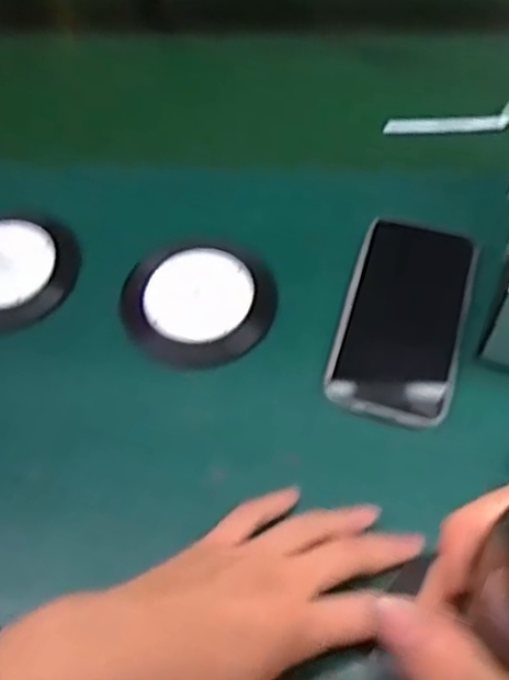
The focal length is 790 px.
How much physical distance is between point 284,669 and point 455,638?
16.1 centimetres

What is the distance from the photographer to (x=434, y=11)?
93.2 centimetres

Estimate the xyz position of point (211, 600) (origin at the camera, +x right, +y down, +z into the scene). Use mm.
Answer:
(-20, 121, 370)

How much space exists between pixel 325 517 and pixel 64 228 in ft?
0.90

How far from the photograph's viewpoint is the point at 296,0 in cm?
84.6

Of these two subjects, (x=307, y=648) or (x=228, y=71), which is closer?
(x=307, y=648)

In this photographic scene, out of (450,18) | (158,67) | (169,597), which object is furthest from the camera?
(450,18)

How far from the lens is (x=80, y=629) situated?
34.1 cm

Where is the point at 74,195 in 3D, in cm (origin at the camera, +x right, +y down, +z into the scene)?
(-12.6, -10.1, 54.9)

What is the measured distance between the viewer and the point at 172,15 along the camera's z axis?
0.75 metres

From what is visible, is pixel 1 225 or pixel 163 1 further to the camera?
pixel 163 1

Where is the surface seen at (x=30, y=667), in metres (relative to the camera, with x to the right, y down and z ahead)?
(-0.094, 0.137, 0.330)

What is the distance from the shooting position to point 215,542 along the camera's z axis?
0.40 m

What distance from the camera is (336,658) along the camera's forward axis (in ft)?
1.27

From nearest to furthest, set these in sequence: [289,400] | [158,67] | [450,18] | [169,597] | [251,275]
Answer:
[169,597]
[289,400]
[251,275]
[158,67]
[450,18]

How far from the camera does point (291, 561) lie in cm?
39.4

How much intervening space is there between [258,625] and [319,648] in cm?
3.3

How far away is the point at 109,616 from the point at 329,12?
0.73 metres

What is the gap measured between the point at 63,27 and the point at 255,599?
95.3cm

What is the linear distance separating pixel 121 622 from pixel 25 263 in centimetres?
27.5

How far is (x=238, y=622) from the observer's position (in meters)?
0.37

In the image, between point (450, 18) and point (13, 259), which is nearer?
point (13, 259)

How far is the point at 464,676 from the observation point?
8.63 inches
